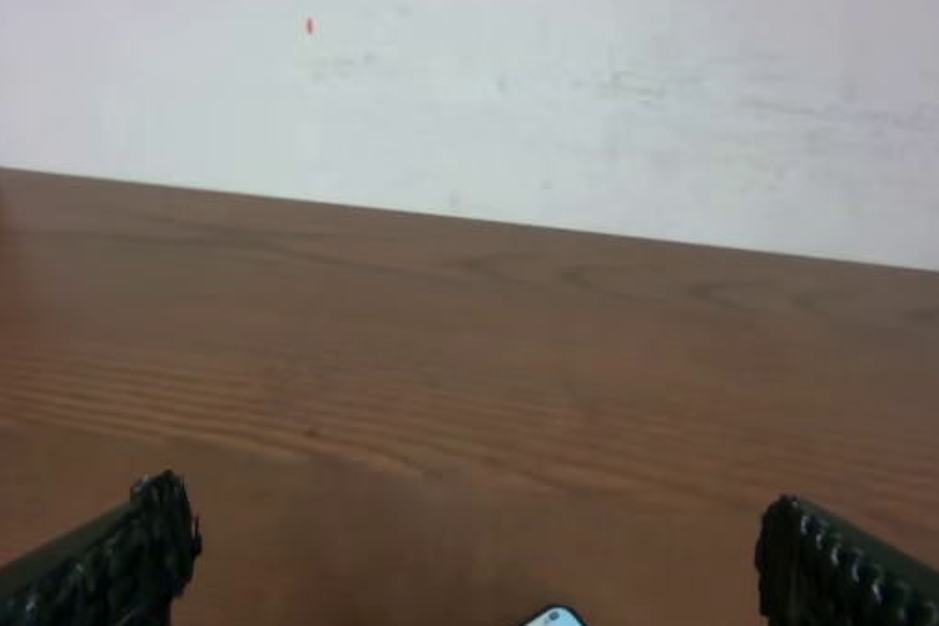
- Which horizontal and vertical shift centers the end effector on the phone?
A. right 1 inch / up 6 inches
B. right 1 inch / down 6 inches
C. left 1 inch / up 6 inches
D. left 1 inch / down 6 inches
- B
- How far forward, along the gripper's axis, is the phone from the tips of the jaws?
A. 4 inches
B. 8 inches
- A
